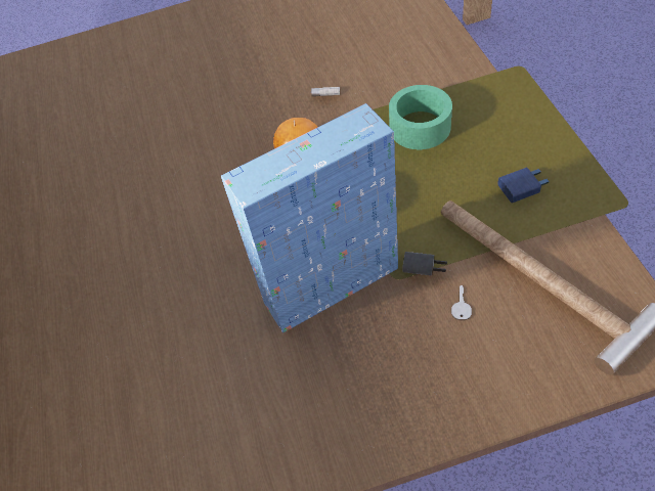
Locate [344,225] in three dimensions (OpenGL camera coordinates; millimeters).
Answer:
(20, 24, -835)

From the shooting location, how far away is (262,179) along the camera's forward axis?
0.74 m

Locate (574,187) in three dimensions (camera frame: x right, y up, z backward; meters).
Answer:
(0.368, 0.086, -1.034)

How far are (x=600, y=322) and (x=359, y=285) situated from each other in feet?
1.03

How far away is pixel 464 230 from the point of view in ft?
3.27

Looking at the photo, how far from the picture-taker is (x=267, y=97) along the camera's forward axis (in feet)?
4.01

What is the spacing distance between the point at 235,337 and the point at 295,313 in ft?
0.31

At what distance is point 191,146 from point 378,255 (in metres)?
0.43

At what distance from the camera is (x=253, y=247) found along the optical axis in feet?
2.59

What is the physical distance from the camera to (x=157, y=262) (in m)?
1.03

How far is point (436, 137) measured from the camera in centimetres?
109.6

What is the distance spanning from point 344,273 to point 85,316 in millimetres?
390

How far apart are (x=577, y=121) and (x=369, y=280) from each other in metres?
1.57

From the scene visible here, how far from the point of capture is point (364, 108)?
784 millimetres

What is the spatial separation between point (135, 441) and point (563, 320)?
57.7 cm

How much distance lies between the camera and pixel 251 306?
0.97 m

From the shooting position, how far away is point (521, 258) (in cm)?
94.1

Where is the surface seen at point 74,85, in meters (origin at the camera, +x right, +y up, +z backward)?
(-0.490, 0.310, -1.303)
